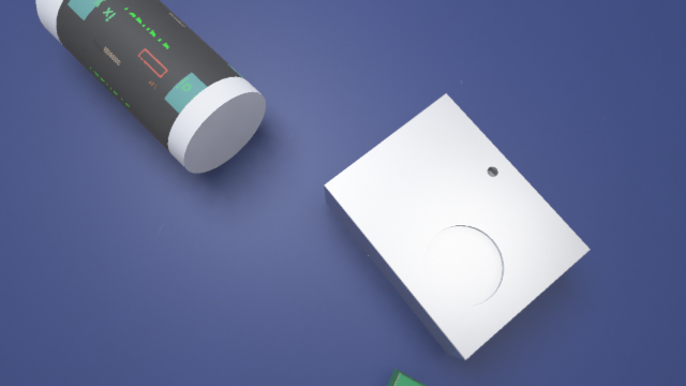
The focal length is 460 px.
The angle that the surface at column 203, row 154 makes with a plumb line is 0°.
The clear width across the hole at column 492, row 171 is 0.7 cm.
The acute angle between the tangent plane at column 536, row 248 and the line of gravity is 90°.
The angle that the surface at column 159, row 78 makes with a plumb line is 77°.
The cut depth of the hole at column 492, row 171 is 0.8 cm.
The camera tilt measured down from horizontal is 75°.
